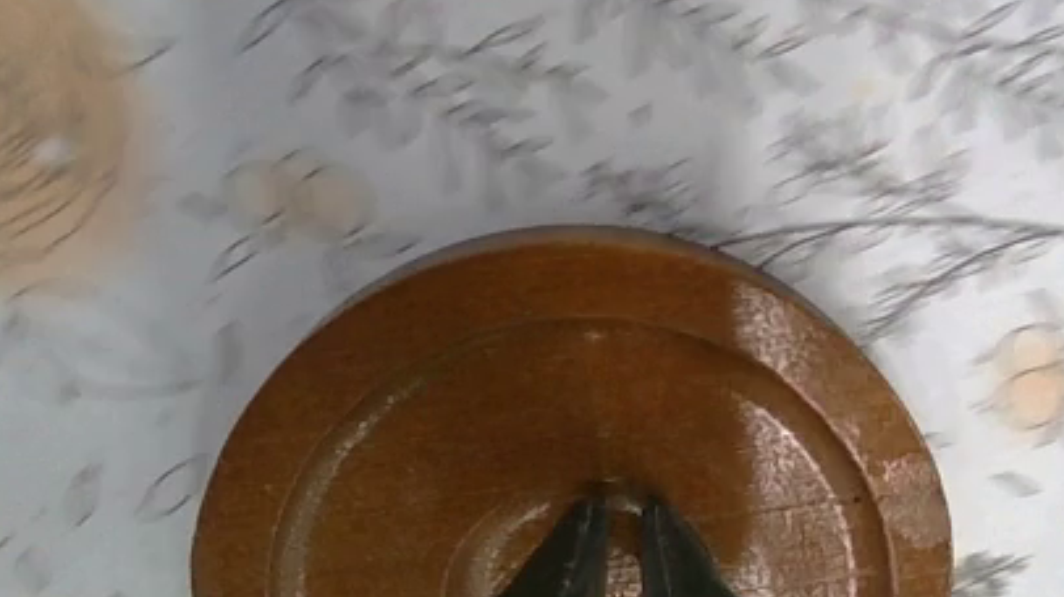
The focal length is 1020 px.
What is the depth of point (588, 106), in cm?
13.5
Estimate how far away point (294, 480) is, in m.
0.14
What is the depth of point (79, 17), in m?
0.13
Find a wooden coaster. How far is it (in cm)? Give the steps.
Pixel: (528, 367)
Endpoints: (216, 466), (934, 469)
Size in pixels = √((934 - 216)² + (469 - 466)²) = 718 px
True size ≈ 10.1 cm
Distance = focal length × true size / size in pixels = 1020 × 10.1 / 718 = 14.3 cm
